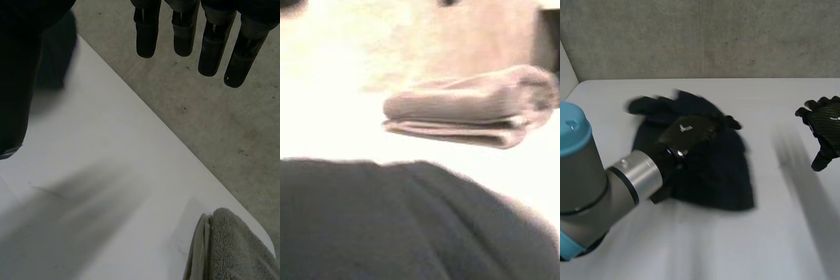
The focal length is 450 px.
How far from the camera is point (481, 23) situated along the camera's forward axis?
1.376 metres

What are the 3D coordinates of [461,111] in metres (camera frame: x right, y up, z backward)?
(0.055, 0.038, -0.600)

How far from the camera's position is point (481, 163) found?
0.525 m

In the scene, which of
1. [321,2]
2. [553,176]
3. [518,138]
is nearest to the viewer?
[553,176]

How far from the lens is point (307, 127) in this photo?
74.4 centimetres

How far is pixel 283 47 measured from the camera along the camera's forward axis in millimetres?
816

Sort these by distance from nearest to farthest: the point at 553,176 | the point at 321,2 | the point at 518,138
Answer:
the point at 553,176, the point at 518,138, the point at 321,2

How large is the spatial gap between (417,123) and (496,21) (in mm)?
922

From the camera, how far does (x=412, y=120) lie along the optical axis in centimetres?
64.3

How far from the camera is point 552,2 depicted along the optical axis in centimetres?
175.9

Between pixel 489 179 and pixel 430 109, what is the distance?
17.3cm

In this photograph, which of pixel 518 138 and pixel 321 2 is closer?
pixel 518 138

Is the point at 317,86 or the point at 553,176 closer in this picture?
the point at 553,176

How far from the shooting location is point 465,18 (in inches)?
50.95

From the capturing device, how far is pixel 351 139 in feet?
2.146

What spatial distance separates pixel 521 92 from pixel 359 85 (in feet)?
1.628

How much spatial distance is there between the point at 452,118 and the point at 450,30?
69.3 centimetres

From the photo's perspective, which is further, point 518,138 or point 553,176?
point 518,138

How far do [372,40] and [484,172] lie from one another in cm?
59.1

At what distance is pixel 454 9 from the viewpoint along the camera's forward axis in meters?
1.249

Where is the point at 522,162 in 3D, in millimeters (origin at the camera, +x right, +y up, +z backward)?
(116, -25, -520)

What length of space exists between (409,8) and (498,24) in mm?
475

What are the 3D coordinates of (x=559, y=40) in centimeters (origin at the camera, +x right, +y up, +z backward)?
(57.0, 40.8, -184.2)
